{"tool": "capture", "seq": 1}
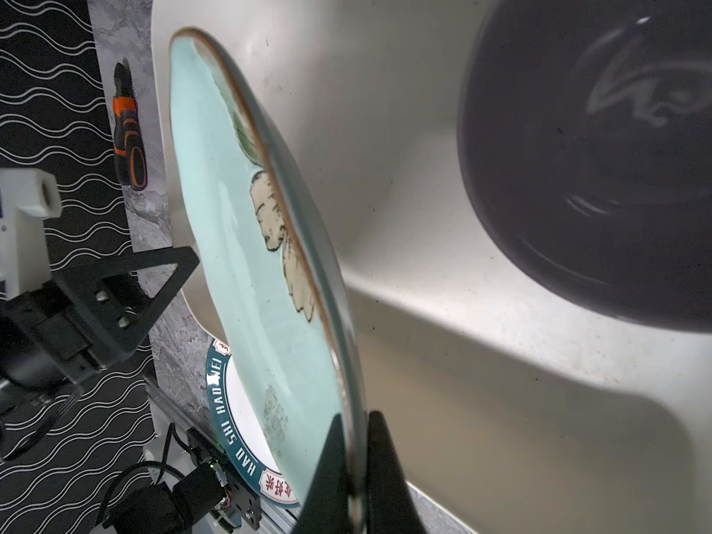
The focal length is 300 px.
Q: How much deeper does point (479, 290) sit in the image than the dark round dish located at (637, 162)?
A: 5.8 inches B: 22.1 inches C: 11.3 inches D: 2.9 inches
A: D: 2.9 inches
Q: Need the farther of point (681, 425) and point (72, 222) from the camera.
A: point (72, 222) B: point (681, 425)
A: A: point (72, 222)
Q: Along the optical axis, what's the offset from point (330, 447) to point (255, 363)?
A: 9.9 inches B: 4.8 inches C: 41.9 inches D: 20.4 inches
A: B: 4.8 inches
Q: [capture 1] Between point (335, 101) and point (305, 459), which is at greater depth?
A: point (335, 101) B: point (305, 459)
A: A: point (335, 101)
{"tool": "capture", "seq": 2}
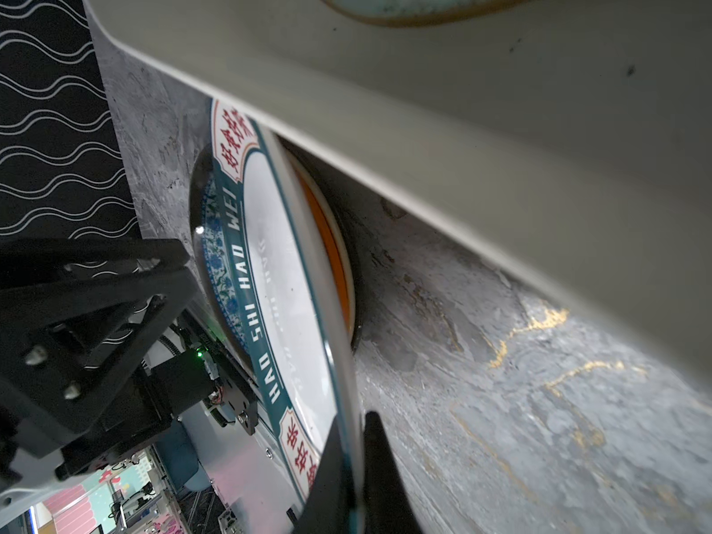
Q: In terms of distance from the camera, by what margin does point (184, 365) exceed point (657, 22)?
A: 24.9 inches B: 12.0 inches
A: B: 12.0 inches
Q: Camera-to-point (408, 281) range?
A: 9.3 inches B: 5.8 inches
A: B: 5.8 inches
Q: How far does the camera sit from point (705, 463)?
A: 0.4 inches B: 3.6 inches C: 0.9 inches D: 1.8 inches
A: B: 3.6 inches
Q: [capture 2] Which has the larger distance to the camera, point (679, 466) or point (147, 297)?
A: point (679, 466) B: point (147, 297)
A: B: point (147, 297)
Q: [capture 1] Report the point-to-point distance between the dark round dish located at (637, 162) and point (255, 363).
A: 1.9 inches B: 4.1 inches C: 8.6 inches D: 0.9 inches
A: C: 8.6 inches
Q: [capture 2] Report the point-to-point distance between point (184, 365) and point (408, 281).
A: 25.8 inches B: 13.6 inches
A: B: 13.6 inches
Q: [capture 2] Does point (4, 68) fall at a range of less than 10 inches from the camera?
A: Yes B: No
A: B: No
